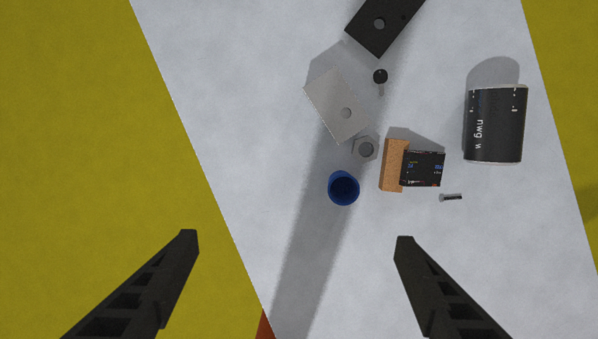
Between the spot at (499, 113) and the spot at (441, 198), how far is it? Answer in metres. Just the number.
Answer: 0.153
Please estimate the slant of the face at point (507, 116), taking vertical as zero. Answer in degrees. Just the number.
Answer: 84
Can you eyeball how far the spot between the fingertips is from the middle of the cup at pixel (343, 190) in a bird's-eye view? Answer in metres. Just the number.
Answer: 0.070
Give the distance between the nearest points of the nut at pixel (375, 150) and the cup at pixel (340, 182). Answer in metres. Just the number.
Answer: 0.026
